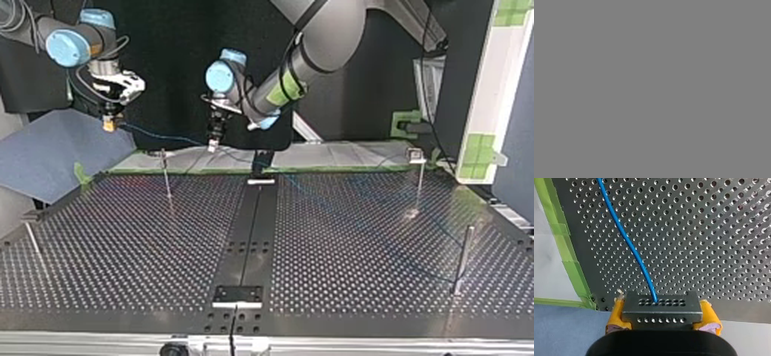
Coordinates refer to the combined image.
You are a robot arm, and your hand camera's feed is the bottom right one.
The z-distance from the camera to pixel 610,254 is 18.7 inches.
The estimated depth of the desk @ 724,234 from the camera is 15.1 inches.
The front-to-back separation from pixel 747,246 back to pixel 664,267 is 2.8 inches.
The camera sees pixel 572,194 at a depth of 16.5 inches.
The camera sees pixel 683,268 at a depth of 17.6 inches.
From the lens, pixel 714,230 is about 15.2 inches away.
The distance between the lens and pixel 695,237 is 15.9 inches.
